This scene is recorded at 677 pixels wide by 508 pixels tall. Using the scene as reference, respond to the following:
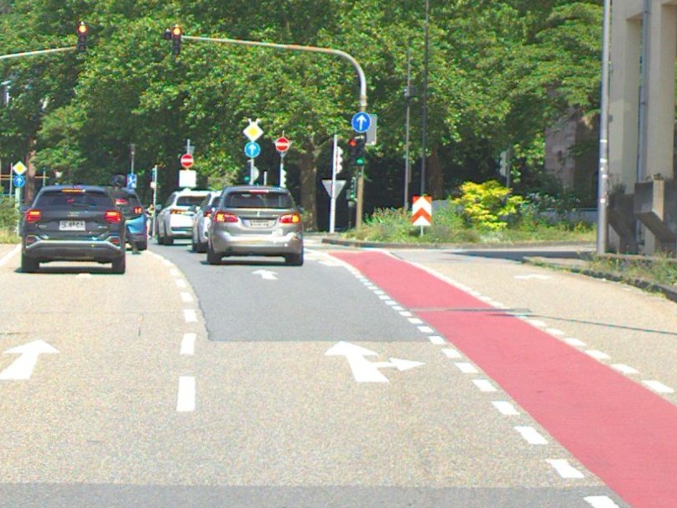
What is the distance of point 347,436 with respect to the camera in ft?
55.8

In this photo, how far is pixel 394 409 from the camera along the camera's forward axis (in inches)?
743

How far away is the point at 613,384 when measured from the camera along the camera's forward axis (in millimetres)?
21045

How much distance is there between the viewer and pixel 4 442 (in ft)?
53.7

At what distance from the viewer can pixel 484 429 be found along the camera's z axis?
1777 centimetres

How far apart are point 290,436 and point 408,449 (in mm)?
1064

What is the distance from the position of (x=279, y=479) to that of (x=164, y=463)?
3.18 feet

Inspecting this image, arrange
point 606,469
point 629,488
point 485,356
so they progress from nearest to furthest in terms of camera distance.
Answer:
point 629,488 < point 606,469 < point 485,356

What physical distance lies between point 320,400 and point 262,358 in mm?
4217

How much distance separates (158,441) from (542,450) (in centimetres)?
221

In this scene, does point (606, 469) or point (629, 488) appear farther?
point (606, 469)

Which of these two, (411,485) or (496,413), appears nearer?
(411,485)

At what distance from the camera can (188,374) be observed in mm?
21773

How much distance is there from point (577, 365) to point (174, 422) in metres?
6.06

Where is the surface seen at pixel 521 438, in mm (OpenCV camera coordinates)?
(1084, 1088, 17076)

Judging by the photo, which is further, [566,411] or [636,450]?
[566,411]

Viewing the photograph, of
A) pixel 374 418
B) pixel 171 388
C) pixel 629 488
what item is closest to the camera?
pixel 629 488

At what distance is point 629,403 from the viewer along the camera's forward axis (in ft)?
63.7

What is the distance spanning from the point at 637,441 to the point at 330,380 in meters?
5.01

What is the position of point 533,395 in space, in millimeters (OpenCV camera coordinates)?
(1368, 985, 20236)

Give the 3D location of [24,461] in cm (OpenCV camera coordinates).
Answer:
(-168, 110, 1539)

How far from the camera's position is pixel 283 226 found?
2144 inches

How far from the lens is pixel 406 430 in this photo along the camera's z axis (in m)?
17.3
